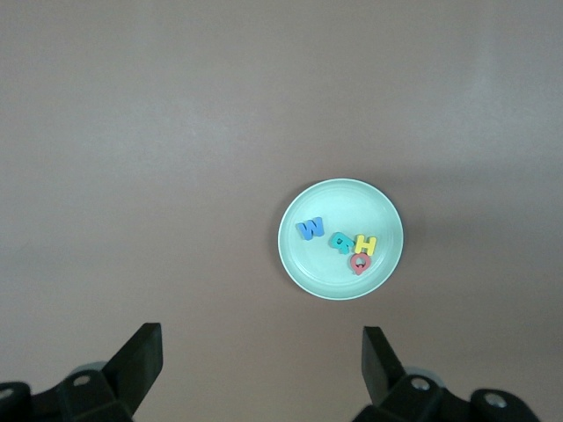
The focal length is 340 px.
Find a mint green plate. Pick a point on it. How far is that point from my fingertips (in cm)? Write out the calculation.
Where the fingertips would meet: at (262, 343), depth: about 16.4 cm
Mint green plate: at (353, 208), depth: about 55.8 cm
Forward = object depth - fingertip depth = 55.8 - 16.4 = 39.4 cm
Right of the fingertips: about 12.3 cm
Down from the fingertips: about -7.2 cm
Distance = sqrt(forward^2 + right^2 + down^2) = sqrt(39.4^2 + 12.3^2 + (-7.2)^2) = 41.9 cm
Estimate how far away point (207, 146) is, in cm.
54.8
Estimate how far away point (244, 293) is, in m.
0.590
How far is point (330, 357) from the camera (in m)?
0.608
